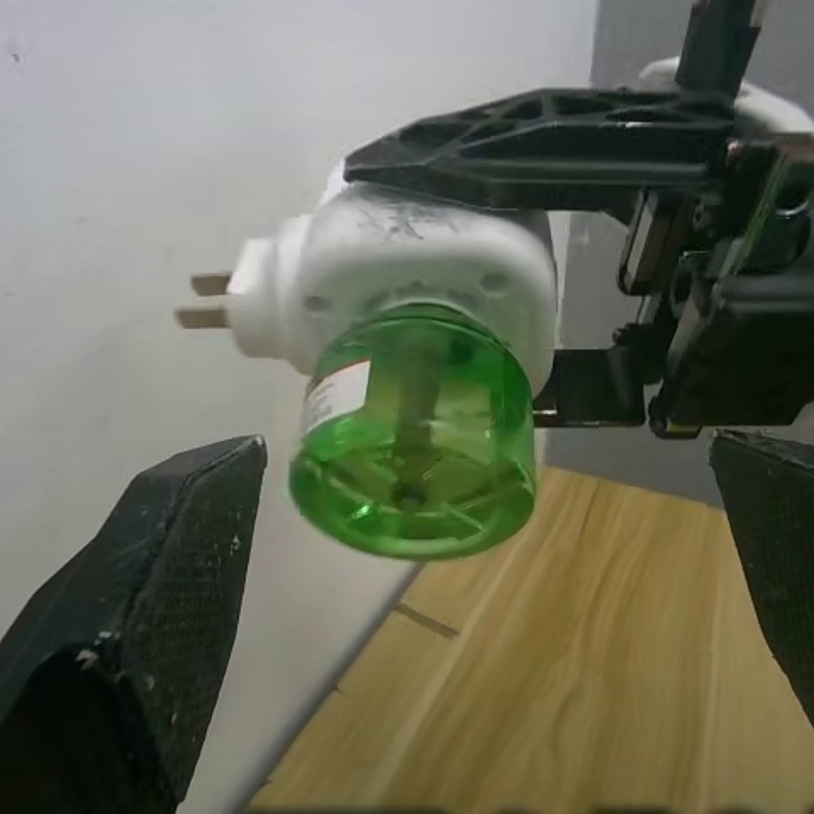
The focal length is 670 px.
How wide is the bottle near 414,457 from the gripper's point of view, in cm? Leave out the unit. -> 3.6
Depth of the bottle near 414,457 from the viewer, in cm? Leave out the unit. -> 10.0
